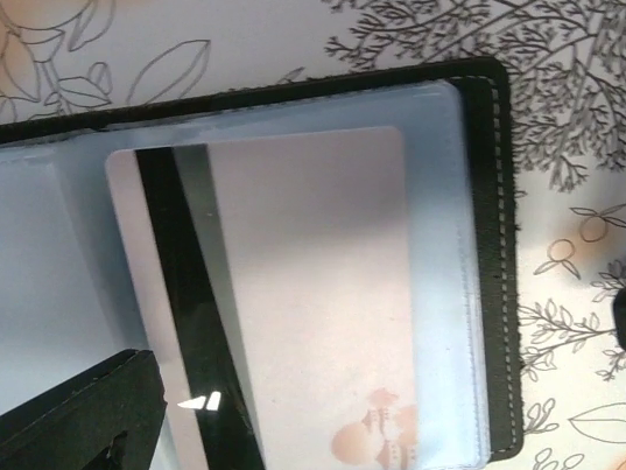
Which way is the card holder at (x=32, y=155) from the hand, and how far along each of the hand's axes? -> 2.8 inches left, 1.5 inches up and 0.7 inches forward
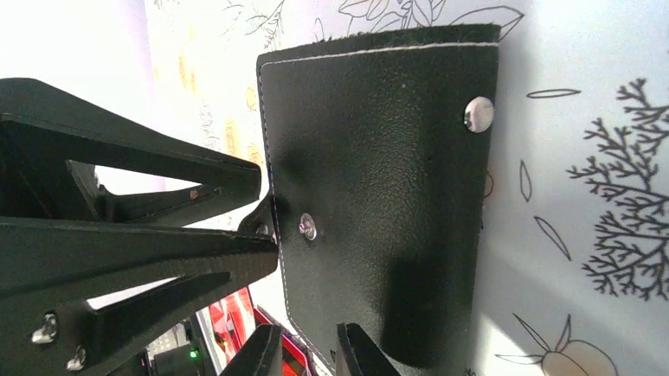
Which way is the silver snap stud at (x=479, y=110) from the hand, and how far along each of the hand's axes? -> 1.2 inches right, 2.3 inches up and 0.0 inches forward
